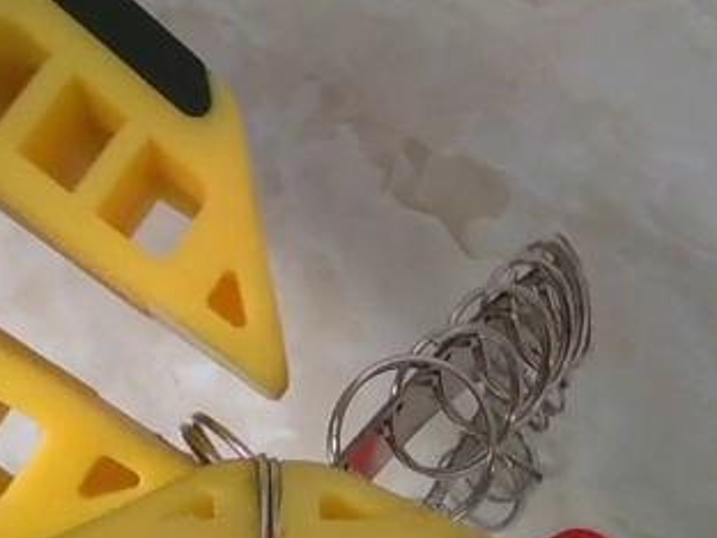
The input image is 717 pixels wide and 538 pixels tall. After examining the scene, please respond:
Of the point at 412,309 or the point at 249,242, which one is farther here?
the point at 412,309

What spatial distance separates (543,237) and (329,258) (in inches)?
2.53

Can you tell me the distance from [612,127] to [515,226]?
0.045 metres

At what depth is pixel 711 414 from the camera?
251 mm

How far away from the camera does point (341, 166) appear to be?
294 mm

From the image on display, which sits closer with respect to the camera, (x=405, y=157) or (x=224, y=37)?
(x=405, y=157)

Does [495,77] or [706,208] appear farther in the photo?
[495,77]

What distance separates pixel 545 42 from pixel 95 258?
0.766ft

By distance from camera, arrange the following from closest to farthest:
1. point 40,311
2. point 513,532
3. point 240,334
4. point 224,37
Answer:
point 240,334
point 513,532
point 40,311
point 224,37

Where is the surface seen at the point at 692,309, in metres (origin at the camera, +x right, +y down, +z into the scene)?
(0.091, 0.010, 0.261)

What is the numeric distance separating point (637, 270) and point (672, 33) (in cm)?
8.4

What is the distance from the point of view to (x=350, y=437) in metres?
0.261

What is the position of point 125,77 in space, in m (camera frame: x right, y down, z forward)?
(-0.027, -0.022, 0.100)

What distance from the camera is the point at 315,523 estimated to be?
0.080m

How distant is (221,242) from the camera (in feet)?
0.349

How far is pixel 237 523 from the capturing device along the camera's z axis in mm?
79

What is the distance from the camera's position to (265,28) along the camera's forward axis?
320mm

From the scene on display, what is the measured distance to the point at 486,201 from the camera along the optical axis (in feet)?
0.926

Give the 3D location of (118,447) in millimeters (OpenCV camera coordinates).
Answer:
(-27, 20, 101)

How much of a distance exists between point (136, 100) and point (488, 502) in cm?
17.8

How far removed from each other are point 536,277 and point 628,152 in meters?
0.051

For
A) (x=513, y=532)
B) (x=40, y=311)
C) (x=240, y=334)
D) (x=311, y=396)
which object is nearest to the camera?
(x=240, y=334)

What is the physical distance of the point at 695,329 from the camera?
25.9 centimetres
